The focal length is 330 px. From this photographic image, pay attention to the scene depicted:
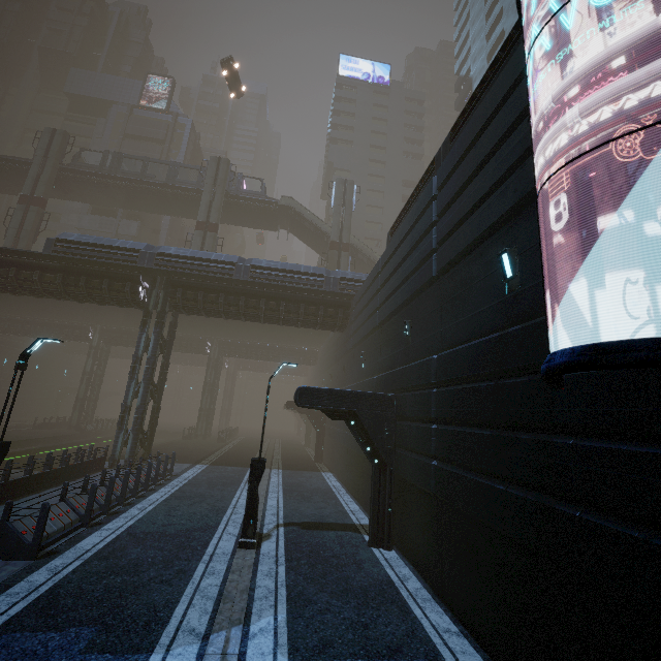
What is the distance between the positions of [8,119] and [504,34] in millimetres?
82700

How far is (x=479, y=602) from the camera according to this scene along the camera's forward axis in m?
6.48

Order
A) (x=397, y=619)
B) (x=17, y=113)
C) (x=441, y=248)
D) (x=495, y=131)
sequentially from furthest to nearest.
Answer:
(x=17, y=113), (x=441, y=248), (x=495, y=131), (x=397, y=619)

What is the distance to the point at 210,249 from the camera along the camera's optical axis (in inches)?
1318

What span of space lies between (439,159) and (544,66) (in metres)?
5.35

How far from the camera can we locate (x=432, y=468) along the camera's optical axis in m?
8.63

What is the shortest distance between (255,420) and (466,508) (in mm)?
73867

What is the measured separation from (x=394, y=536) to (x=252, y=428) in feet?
203

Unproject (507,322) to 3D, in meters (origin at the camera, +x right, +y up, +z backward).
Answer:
(3.54, 0.15, -6.61)

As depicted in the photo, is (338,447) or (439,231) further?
(338,447)

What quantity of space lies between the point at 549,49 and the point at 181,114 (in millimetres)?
65781

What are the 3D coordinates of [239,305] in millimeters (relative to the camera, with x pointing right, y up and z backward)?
(-6136, 1699, -22188)

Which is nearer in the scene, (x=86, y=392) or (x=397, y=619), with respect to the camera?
(x=397, y=619)

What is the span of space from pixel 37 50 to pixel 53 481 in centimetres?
8673

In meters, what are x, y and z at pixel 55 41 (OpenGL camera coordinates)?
(-52.18, 54.73, -62.66)

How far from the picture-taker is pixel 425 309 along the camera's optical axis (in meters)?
10.8

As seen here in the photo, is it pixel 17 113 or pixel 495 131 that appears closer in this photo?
pixel 495 131

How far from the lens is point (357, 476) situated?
16.8 m

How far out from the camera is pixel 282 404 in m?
77.9

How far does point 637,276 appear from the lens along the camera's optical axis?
13.8 feet

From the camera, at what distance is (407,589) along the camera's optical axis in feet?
27.1

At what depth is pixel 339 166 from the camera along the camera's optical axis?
2190 inches

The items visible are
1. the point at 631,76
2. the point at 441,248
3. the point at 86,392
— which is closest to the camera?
the point at 631,76
